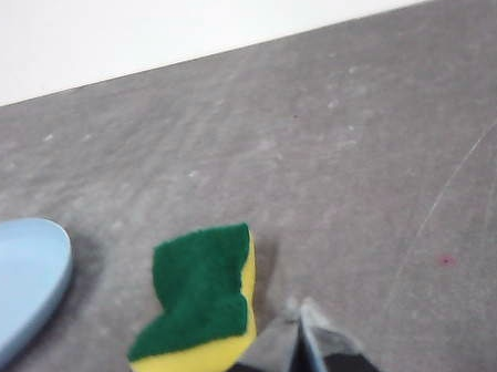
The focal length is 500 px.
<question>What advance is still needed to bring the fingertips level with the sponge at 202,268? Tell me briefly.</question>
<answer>Still 156 mm.</answer>
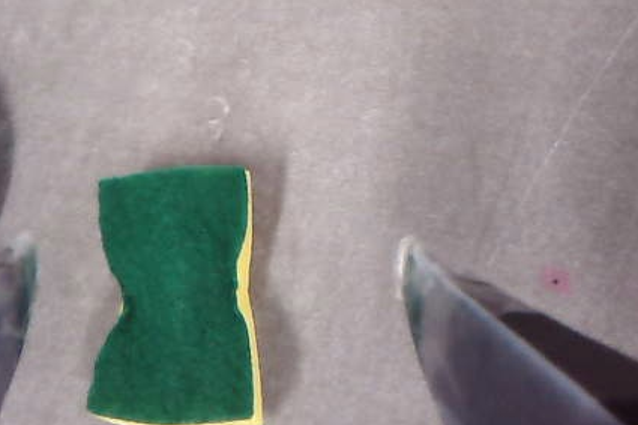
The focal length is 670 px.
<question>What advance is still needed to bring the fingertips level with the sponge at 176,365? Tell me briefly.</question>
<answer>Still 91 mm.</answer>
